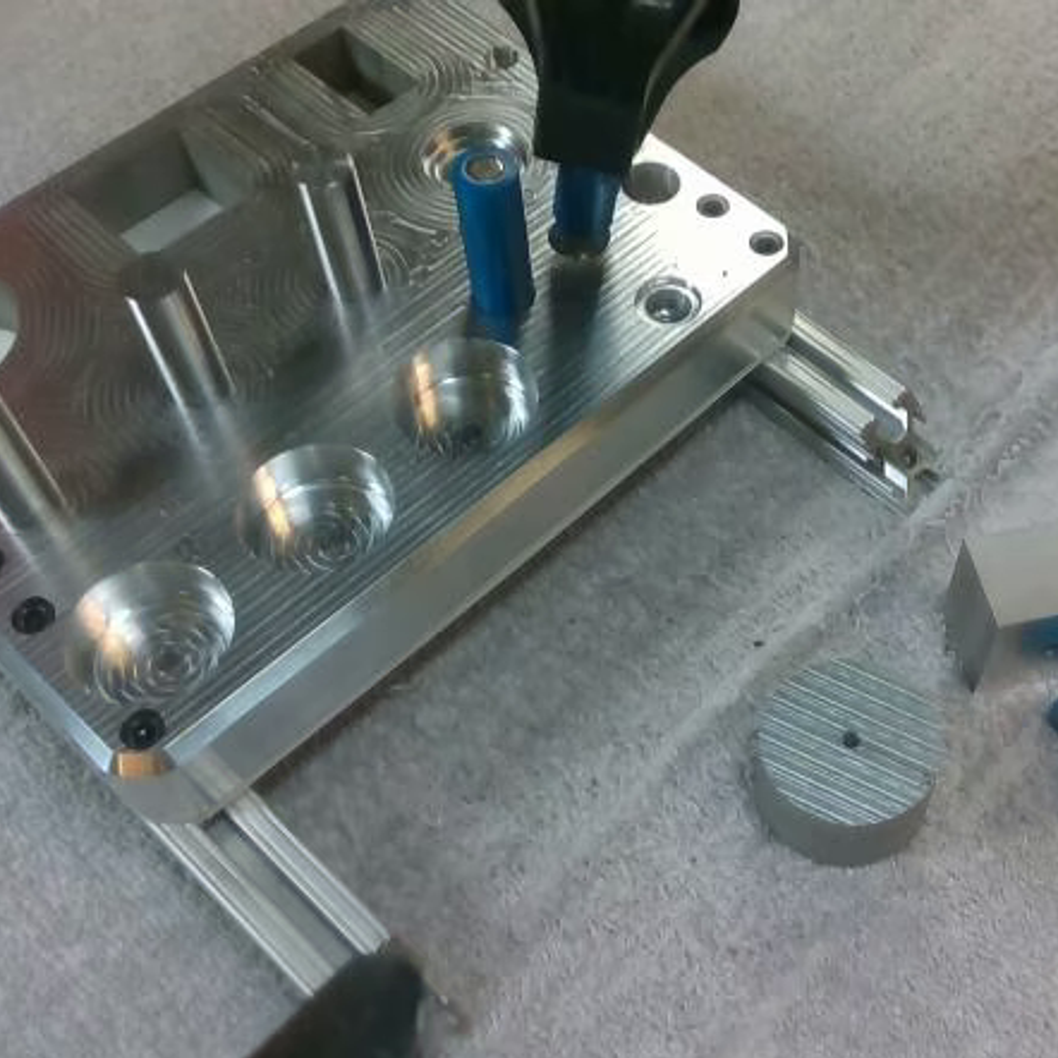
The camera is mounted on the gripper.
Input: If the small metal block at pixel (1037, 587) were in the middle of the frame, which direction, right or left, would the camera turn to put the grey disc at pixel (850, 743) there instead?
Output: left
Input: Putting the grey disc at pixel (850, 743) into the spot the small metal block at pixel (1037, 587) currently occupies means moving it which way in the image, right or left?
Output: right
